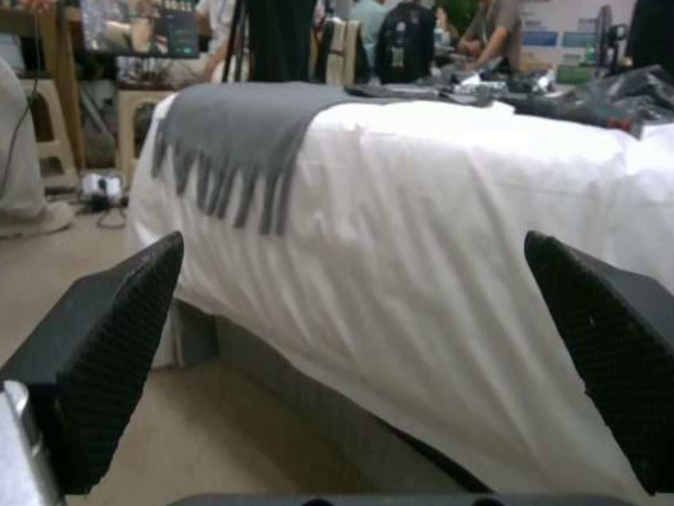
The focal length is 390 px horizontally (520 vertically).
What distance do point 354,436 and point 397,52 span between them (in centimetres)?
193.7

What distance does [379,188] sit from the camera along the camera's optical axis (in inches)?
19.35

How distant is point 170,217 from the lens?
74.5 centimetres

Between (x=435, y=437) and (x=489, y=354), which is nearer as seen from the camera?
(x=489, y=354)

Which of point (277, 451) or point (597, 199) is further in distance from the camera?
point (277, 451)

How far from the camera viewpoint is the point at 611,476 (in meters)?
0.372

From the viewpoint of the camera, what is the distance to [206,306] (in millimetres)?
741

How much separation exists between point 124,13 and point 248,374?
1280 millimetres

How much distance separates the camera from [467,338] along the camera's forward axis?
1.429ft

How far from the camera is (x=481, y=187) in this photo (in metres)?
0.425

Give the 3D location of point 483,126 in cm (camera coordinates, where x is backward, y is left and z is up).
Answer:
(-45.9, -17.1, 11.1)

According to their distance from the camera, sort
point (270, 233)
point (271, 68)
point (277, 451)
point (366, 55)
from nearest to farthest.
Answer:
1. point (270, 233)
2. point (277, 451)
3. point (271, 68)
4. point (366, 55)

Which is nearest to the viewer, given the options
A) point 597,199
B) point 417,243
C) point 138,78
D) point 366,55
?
point 597,199

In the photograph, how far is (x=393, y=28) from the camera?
7.346 feet

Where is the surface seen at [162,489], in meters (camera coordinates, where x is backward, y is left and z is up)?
(-0.625, 0.285, -0.290)

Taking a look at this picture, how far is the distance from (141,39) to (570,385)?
171.0 centimetres

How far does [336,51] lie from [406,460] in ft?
6.796

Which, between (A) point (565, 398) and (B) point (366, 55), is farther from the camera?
(B) point (366, 55)

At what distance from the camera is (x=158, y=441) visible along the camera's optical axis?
2.297 ft

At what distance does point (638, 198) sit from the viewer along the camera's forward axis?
355 mm

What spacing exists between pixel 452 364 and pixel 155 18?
5.334ft

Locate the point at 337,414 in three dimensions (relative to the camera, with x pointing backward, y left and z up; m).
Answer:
(-0.726, 0.001, -0.225)

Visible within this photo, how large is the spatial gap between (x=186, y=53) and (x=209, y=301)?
48.58 inches
